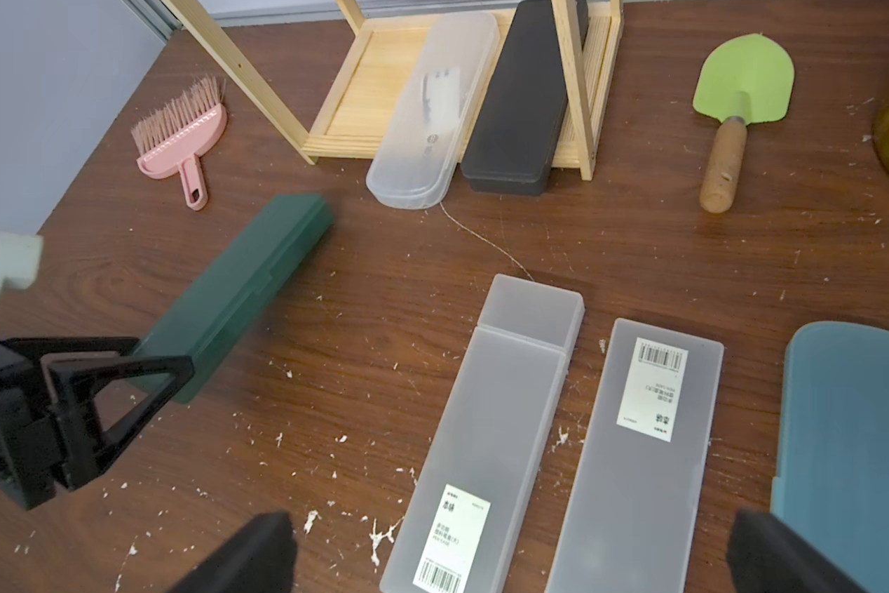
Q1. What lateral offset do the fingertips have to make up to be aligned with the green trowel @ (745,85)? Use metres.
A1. Right 0.212 meters.

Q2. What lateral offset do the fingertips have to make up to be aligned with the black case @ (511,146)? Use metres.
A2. Right 0.013 meters.

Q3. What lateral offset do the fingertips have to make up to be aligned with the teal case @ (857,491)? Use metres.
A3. Right 0.198 meters.

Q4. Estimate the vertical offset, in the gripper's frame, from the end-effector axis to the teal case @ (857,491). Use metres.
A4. Down 0.128 meters.

